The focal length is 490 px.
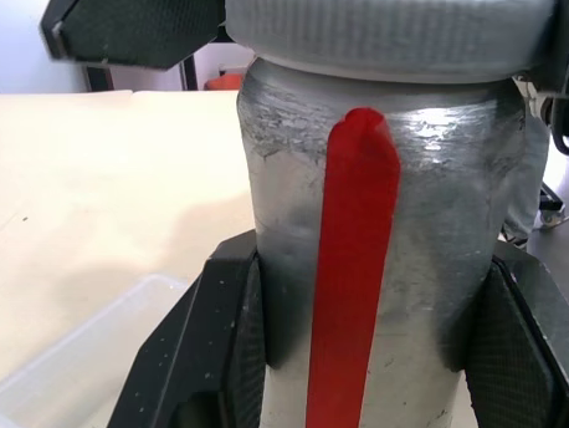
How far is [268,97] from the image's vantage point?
6.8cm

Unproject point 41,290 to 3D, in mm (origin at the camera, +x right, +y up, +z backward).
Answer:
(-161, -51, -338)

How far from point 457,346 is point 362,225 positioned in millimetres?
32

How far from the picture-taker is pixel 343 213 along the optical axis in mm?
66

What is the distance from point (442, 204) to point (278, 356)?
4.0 cm

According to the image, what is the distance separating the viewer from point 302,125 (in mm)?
65

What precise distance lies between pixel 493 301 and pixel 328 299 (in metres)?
0.027

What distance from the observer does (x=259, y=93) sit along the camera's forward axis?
0.227 ft

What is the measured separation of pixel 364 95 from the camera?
6.2 centimetres

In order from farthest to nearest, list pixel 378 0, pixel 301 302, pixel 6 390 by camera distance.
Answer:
1. pixel 6 390
2. pixel 301 302
3. pixel 378 0

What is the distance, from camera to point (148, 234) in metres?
0.392

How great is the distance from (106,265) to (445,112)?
335 millimetres

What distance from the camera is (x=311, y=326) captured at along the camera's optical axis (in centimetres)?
7.7

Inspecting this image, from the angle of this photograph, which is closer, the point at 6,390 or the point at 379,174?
the point at 379,174

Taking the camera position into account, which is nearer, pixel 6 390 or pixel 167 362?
pixel 167 362

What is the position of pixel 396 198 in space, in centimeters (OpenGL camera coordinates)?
(1.5, 0.2, -6.4)

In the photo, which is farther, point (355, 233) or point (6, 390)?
point (6, 390)

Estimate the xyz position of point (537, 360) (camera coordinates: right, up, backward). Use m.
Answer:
(0.032, -0.019, -0.059)

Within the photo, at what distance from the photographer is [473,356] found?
0.083m

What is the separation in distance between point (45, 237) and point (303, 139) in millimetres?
382

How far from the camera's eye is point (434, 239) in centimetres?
6.7

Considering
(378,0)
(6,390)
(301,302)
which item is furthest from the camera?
(6,390)

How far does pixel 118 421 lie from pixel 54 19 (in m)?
0.054
